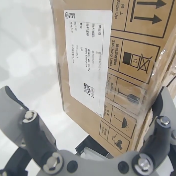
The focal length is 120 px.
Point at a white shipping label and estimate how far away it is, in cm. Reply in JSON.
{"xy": [88, 58], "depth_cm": 13.6}
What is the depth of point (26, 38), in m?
0.143
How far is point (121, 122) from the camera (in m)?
0.136
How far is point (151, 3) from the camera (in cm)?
7.7
